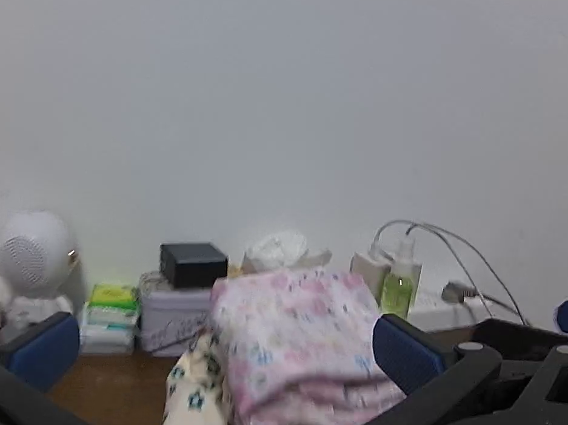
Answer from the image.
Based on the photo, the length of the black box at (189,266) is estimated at 70 millimeters.
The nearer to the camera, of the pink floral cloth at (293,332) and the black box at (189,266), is the pink floral cloth.
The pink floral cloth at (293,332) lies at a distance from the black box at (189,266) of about 169 millimeters.
